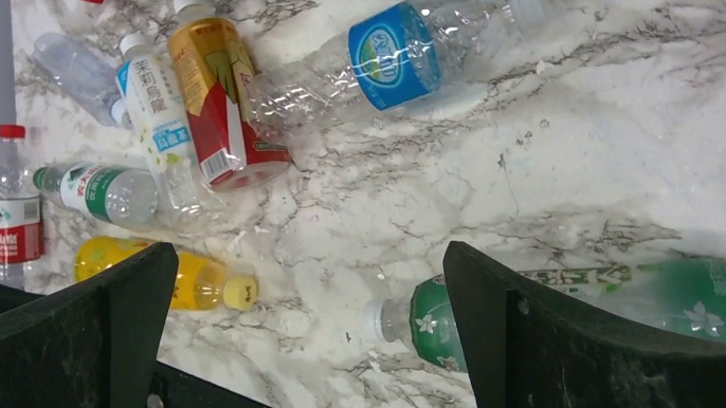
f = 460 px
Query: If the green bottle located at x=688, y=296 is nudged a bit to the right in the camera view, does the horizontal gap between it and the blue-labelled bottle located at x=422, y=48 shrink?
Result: No.
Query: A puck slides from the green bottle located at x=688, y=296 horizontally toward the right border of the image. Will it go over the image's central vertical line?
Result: No.
